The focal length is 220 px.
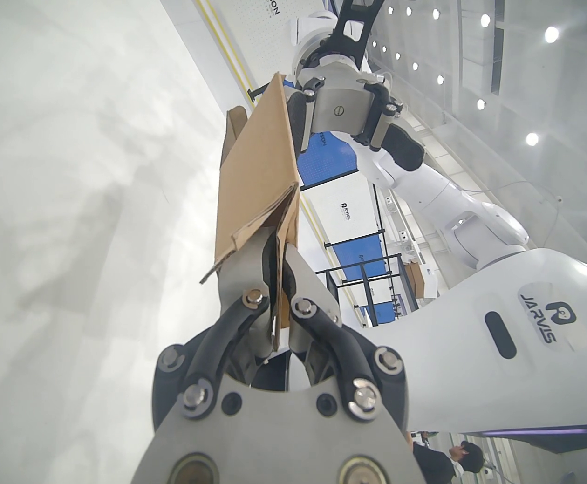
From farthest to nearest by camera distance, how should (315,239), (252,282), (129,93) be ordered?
(315,239), (129,93), (252,282)

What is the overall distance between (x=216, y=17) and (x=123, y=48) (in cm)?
275.6

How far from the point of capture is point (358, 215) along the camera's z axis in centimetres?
382.5

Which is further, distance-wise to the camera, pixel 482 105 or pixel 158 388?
pixel 482 105

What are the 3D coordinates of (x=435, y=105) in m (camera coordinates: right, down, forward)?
(3.345, -3.193, 5.247)

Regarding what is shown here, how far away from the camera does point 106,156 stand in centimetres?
23.1

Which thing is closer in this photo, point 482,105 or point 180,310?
point 180,310

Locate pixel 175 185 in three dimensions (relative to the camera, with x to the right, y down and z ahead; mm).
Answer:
(-179, -86, 329)

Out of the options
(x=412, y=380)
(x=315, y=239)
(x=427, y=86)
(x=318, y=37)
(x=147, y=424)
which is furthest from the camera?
(x=427, y=86)

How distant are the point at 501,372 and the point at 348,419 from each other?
1.284 ft

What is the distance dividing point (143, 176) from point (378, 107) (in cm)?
28.0

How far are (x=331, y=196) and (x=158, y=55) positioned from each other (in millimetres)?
3446

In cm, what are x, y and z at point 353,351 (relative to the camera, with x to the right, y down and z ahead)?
(1.9, 3.5, 7.1)

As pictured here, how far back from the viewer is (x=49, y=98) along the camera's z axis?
181mm

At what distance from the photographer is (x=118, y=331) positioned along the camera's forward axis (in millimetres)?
198

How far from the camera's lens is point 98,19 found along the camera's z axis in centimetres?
24.6

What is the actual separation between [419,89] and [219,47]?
214.99 inches

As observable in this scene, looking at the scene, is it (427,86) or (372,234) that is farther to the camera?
(427,86)

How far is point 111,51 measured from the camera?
260 millimetres

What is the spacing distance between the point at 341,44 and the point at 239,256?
0.249m

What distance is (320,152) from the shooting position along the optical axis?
3197 mm

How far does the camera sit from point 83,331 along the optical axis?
0.559 feet

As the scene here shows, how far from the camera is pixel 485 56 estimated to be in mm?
3625
